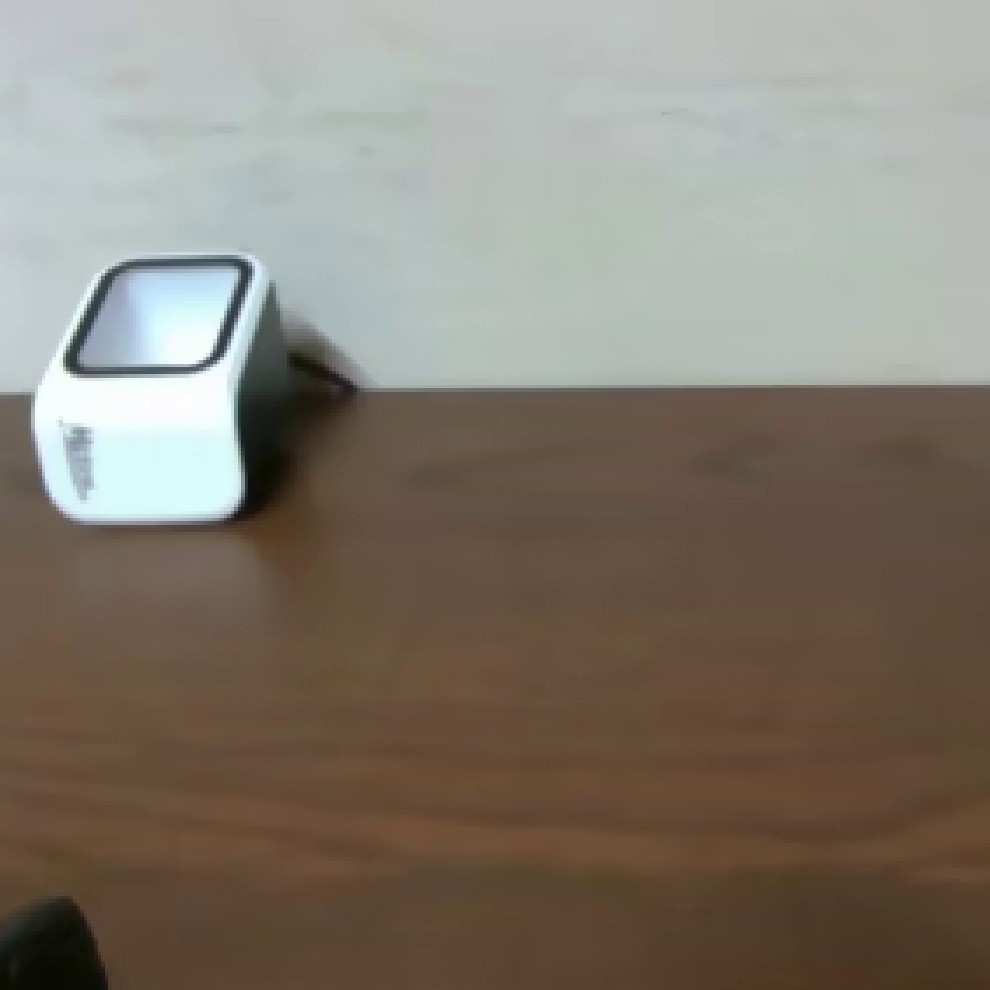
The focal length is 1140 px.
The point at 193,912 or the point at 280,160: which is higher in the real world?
the point at 280,160
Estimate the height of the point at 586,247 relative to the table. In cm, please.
7.7 centimeters
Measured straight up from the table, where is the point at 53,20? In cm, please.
18.6 centimeters
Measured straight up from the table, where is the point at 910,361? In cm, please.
1.7 centimeters
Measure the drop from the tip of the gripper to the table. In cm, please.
16.2 centimeters
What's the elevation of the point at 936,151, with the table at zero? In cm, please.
12.3 centimeters
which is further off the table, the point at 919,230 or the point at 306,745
the point at 919,230
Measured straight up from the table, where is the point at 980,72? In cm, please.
15.8 centimeters
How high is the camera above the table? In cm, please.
24.1 centimeters
